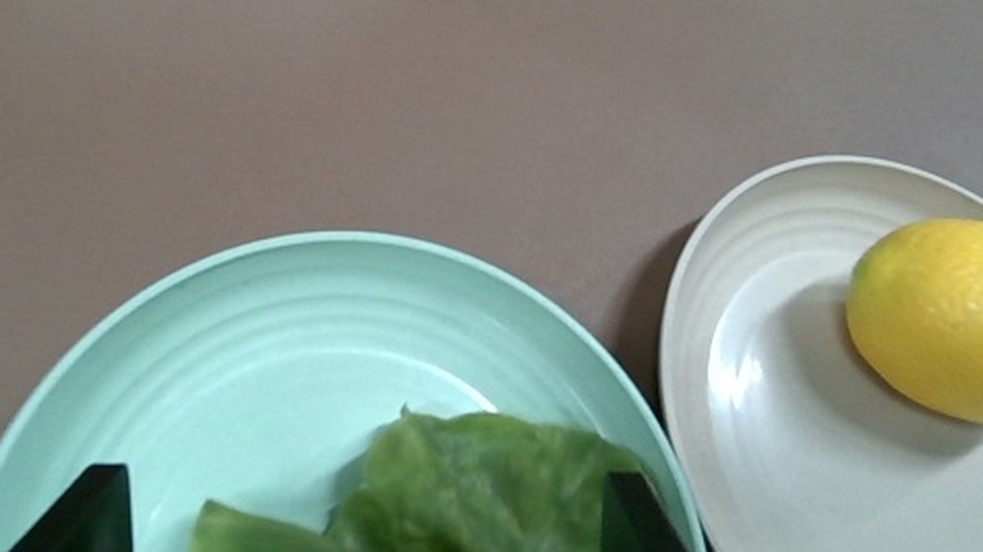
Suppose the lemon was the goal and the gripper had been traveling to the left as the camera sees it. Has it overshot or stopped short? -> overshot
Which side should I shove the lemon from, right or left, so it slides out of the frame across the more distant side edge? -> right
